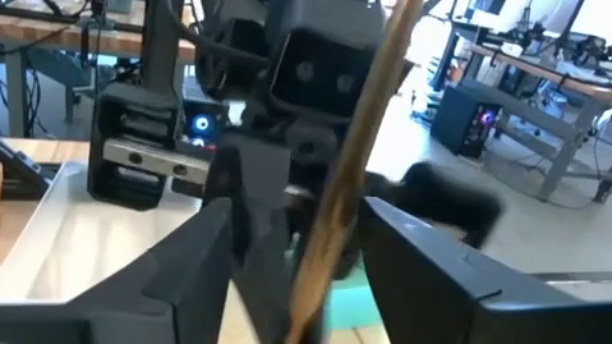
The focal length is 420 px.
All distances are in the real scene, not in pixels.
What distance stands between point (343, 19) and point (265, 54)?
9.9cm

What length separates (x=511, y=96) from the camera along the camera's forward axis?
3.567m

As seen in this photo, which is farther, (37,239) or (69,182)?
(69,182)

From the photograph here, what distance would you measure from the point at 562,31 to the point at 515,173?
52.53 inches

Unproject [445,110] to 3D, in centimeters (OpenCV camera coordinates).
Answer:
(120.8, -54.3, 375.2)

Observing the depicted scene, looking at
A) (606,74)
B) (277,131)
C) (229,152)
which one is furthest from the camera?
(606,74)

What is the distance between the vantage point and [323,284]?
5.14 inches

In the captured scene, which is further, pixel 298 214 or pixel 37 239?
pixel 37 239

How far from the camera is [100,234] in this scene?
51.4cm

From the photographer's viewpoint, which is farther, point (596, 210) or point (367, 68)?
point (596, 210)

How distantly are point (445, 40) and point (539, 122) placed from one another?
1512 mm

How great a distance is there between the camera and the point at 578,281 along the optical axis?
7.524ft

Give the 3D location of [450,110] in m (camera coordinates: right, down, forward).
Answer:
(1.237, -0.536, 3.706)

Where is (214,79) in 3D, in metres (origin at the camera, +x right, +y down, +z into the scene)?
(-0.066, -0.065, 0.288)

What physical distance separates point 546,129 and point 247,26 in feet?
11.236

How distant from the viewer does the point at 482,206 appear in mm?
198

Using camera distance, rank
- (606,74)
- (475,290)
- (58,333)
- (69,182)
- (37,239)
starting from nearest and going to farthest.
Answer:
1. (58,333)
2. (475,290)
3. (37,239)
4. (69,182)
5. (606,74)

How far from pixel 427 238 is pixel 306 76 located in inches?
4.67

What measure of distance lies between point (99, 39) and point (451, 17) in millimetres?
3680

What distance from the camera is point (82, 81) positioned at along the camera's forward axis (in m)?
1.792

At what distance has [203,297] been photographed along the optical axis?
71mm

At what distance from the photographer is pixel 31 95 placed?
1.437m

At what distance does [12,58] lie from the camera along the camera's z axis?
131.4cm
